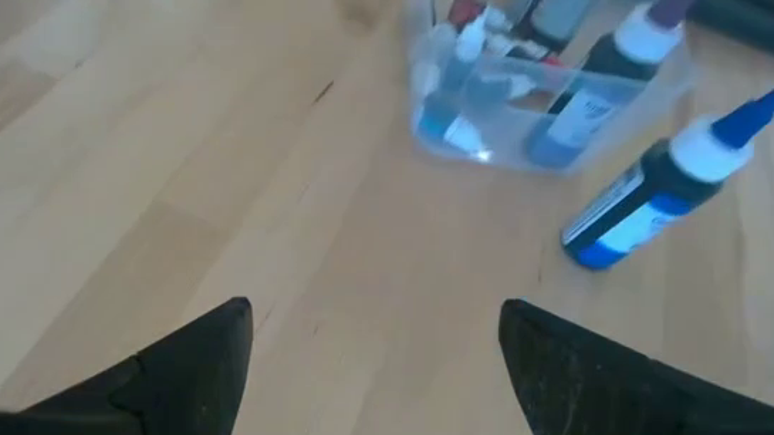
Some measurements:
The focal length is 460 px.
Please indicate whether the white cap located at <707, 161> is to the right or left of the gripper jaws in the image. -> Right.
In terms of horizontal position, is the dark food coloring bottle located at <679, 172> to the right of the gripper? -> Yes.
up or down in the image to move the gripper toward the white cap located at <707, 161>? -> Up.
